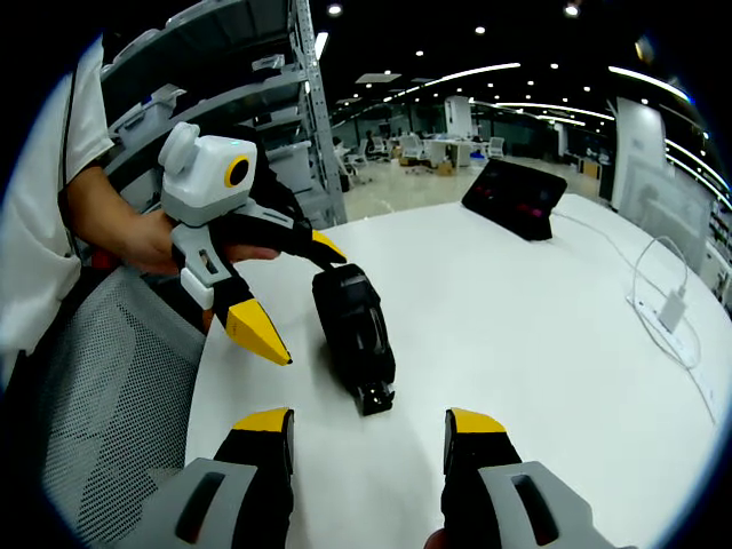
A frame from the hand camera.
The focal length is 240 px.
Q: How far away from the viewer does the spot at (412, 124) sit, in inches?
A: 182.1
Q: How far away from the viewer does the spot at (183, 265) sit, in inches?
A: 5.2
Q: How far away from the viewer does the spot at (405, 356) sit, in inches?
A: 8.4
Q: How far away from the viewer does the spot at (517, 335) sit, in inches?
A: 8.2
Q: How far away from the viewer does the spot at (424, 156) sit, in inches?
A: 162.9
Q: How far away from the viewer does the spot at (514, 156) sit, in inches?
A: 158.0
